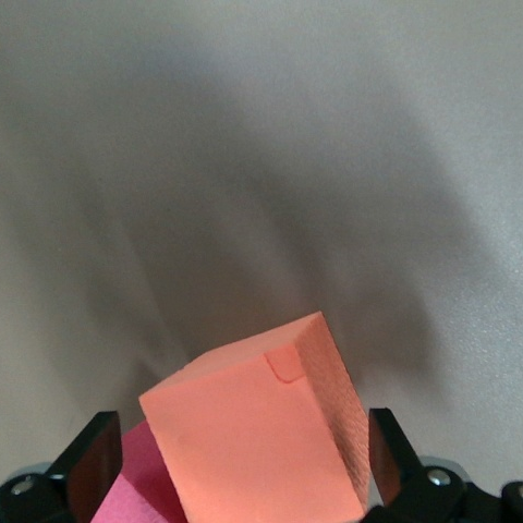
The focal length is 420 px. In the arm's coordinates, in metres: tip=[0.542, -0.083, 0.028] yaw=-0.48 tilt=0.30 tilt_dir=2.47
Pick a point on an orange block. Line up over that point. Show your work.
Orange block: at (260, 424)
Where the gripper would land: (246, 416)
Error right in the picture ≈ 0.019 m
Error up in the picture ≈ 0.014 m
Picture right, in the arm's axes = (cos(yaw), sin(yaw)) = (cos(-0.48), sin(-0.48)) = (0.887, -0.462)
Picture up, in the arm's axes = (-sin(yaw), cos(yaw)) = (0.462, 0.887)
Move = error right × picture right + error up × picture up = 0.019 × (0.887, -0.462) + 0.014 × (0.462, 0.887) = (0.023, 0.004) m
Target = tip + move = (0.542, -0.083) + (0.023, 0.004) = (0.565, -0.079) m
Distance to move = √(0.023² + 0.004²) = 0.023 m
Already lined up (within 0.02 m)? 0.023 ≥ 0.02, so no
